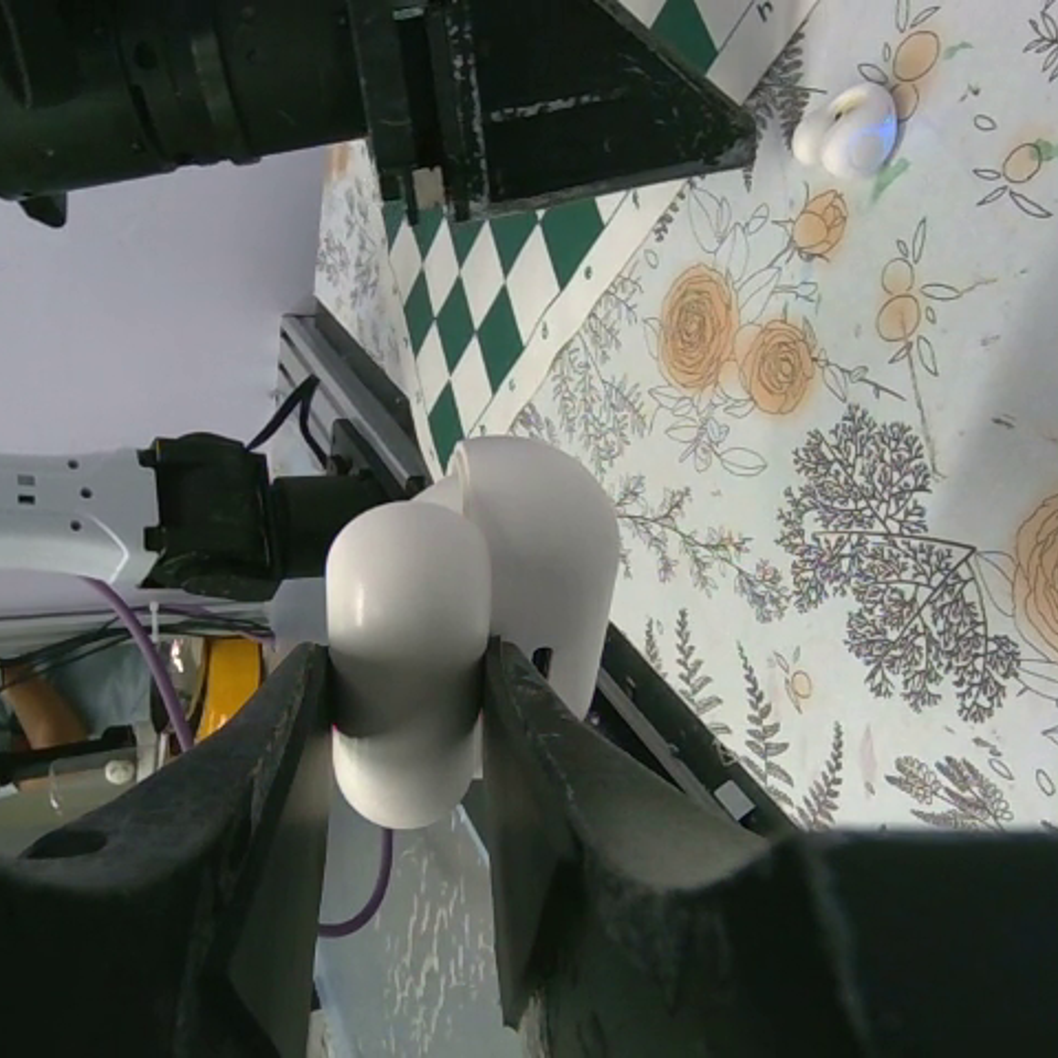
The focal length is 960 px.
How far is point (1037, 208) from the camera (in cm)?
19.9
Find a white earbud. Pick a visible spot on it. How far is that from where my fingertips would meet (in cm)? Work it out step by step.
Where the fingertips would meet: at (407, 657), depth ≈ 14.9 cm
White earbud: at (847, 131), depth ≈ 24.4 cm
Forward = object depth - fingertip depth = 24.4 - 14.9 = 9.5 cm
Right of the fingertips ≈ 11.3 cm
Down from the fingertips ≈ -12.4 cm
Total distance = √(forward² + right² + down²) = √(9.5² + 11.3² + (-12.4)²) = 19.3 cm
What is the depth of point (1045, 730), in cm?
20.1
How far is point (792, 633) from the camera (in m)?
0.272
